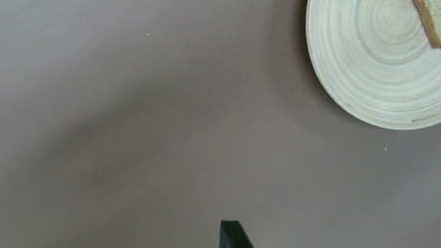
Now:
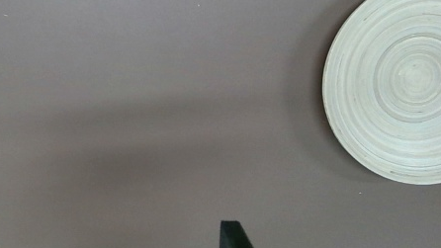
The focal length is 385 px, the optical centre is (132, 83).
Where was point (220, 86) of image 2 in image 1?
[206, 110]
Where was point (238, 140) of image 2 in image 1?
[248, 156]
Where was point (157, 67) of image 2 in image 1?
[132, 120]
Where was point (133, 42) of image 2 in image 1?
[95, 105]
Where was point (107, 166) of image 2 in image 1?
[123, 247]
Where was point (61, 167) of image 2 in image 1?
out of view
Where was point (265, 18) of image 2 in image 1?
[224, 18]
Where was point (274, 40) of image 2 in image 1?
[242, 36]
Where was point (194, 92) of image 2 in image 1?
[182, 128]
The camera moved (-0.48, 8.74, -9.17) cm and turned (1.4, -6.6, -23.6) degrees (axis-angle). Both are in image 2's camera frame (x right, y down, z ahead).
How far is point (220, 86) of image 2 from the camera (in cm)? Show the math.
In image 1: (206, 110)
Lens distortion: small
Without the rotation = (206, 110) rotated by (-1.4, 6.6, 23.6) degrees = (233, 157)
Parallax in y = 157 - 86 = 71 px
Pixels from centre = 157 - 83 = 74 px
Depth = (focal length * move down - pixels from centre * move ahead) / parallax = (385 * 8.74 - 74 * (-9.17)) / 71 = (3364.9 - (-678.58)) / 71 = 4043.48 / 71 = 57.0 cm
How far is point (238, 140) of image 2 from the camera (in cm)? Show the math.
In image 1: (248, 156)
Lens distortion: small
Without the rotation = (248, 156) rotated by (-1.4, 6.6, 23.6) degrees = (255, 220)
Parallax in y = 220 - 140 = 80 px
Pixels from centre = 220 - 83 = 137 px
Depth = (focal length * move down - pixels from centre * move ahead) / parallax = (385 * 8.74 - 137 * (-9.17)) / 80 = (3364.9 - (-1256.29)) / 80 = 4621.19 / 80 = 57.8 cm
